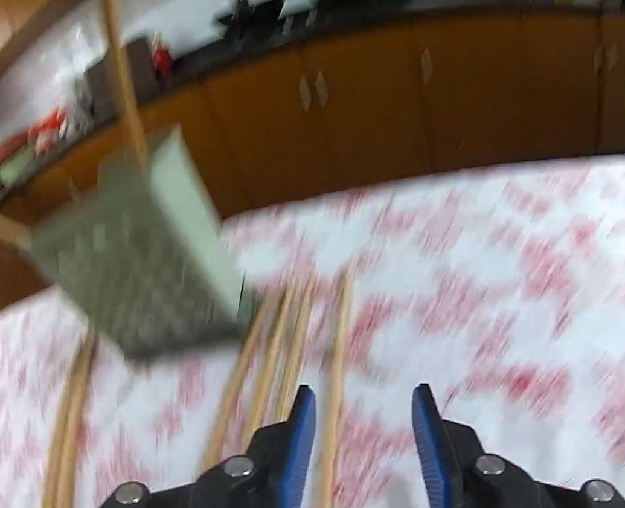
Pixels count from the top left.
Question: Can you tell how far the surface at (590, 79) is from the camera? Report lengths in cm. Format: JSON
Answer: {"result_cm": 103.6}

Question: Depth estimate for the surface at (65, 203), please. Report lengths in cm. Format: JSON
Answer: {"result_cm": 144.5}

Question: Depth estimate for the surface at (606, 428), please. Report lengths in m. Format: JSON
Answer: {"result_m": 0.125}

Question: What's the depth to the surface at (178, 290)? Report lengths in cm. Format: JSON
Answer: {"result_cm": 22.6}

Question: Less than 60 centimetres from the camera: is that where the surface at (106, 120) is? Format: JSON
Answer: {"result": false}

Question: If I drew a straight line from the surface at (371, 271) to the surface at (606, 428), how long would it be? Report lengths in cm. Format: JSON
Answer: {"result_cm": 19.0}

